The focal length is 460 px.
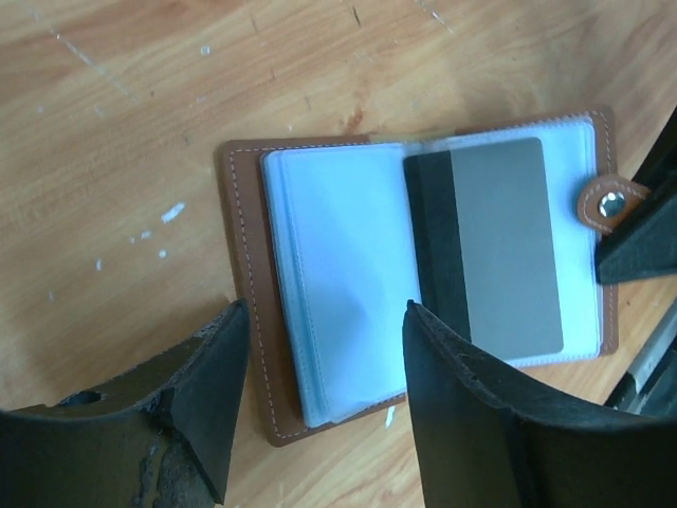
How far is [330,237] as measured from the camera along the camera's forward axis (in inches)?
6.31

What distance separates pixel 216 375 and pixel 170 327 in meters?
0.048

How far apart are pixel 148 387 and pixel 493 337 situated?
0.140 metres

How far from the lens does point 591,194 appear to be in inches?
6.76

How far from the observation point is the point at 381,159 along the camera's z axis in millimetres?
172

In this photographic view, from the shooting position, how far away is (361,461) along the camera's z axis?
0.577 ft

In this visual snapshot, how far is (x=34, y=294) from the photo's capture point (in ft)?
0.402

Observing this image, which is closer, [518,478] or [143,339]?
[518,478]

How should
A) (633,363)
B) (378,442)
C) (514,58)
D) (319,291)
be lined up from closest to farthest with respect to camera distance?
(319,291)
(378,442)
(514,58)
(633,363)

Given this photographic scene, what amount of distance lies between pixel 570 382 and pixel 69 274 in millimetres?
241

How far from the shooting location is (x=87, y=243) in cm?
12.9

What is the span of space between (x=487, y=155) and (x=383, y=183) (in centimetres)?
4.1

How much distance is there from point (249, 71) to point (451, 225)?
0.303 ft

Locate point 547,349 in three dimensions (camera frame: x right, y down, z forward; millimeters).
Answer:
(83, 38, 183)

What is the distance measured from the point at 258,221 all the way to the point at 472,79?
0.125 meters

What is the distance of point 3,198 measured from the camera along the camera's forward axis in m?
0.119

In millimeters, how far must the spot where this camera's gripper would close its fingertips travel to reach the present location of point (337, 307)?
14

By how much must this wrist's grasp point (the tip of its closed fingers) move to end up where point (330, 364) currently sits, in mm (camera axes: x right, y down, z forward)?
(1, 20, 11)

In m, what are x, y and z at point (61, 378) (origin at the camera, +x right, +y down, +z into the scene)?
(-0.078, 0.035, 0.125)

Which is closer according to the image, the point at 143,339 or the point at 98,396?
the point at 98,396

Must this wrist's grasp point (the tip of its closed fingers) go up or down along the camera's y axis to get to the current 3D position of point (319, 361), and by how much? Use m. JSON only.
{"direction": "down", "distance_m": 0.018}

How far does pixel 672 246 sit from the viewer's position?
0.558 ft

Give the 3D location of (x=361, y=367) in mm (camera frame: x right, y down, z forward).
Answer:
(8, 41, 166)

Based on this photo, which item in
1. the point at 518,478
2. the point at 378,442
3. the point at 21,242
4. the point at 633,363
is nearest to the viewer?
the point at 518,478

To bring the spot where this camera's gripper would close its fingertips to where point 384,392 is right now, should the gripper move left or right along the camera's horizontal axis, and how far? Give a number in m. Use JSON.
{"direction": "right", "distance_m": 0.021}

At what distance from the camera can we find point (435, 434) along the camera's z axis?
0.102 meters
